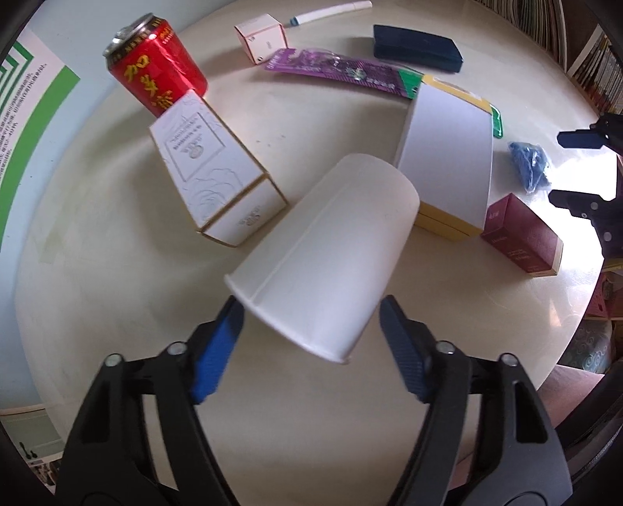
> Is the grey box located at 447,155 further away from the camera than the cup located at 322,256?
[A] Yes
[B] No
[A] Yes
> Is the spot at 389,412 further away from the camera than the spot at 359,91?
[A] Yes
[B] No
[B] No
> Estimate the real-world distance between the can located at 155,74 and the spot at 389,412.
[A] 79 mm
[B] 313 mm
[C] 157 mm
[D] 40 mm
[B] 313 mm
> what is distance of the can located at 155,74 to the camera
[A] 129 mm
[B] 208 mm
[A] 129 mm
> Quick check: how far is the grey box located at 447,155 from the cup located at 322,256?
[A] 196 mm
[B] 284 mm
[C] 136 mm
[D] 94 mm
[D] 94 mm
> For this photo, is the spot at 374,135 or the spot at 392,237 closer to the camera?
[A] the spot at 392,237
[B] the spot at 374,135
[A] the spot at 392,237
